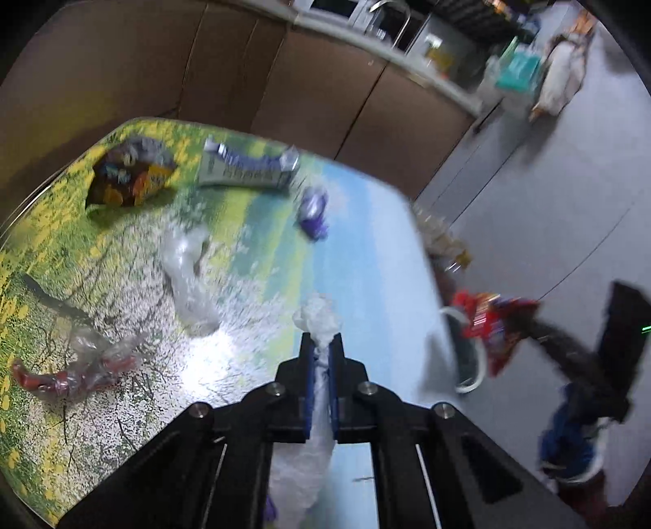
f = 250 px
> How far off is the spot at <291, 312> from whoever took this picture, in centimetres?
22.2 centimetres.
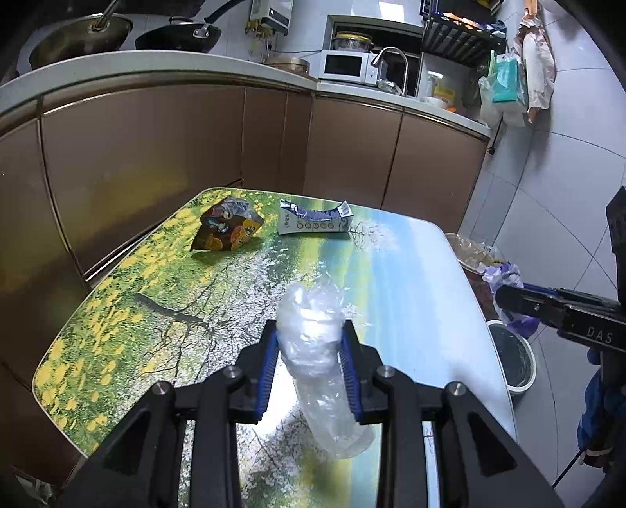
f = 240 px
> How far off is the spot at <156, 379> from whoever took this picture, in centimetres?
17.9 centimetres.
